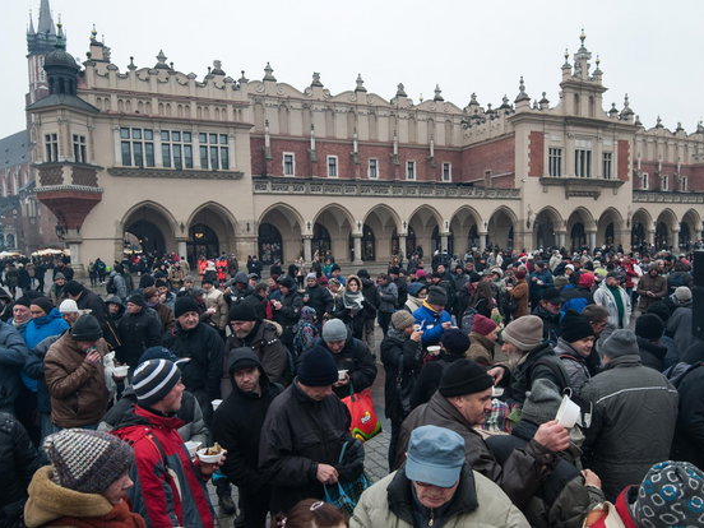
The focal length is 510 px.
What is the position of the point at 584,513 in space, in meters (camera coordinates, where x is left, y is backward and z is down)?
(-0.98, -2.12, 1.05)

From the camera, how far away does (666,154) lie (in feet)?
145

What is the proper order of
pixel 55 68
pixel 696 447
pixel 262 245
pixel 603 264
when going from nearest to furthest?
1. pixel 696 447
2. pixel 603 264
3. pixel 55 68
4. pixel 262 245

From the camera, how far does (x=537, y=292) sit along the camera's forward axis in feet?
34.4

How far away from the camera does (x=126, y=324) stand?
239 inches

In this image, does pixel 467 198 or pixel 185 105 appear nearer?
pixel 185 105

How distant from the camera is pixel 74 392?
4.03 meters

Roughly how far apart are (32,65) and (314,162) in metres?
51.2

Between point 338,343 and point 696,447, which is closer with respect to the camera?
point 696,447

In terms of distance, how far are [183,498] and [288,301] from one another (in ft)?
16.5

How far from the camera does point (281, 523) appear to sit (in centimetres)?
220

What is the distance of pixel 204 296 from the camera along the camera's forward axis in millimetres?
8918

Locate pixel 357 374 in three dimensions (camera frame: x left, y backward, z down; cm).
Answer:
(-5, -444, 96)

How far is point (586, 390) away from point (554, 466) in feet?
3.23

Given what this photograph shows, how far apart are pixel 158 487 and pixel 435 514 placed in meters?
1.44

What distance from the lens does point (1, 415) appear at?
3027mm

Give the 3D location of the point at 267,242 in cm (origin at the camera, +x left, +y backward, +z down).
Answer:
(475, -2907, -119)

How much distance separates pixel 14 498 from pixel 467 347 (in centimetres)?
309

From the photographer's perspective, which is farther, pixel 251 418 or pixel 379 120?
pixel 379 120

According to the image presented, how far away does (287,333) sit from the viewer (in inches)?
283

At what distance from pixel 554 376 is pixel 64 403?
3670 millimetres

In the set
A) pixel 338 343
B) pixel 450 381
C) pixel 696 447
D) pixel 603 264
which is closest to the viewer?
pixel 450 381

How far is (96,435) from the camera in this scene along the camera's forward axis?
6.65 feet
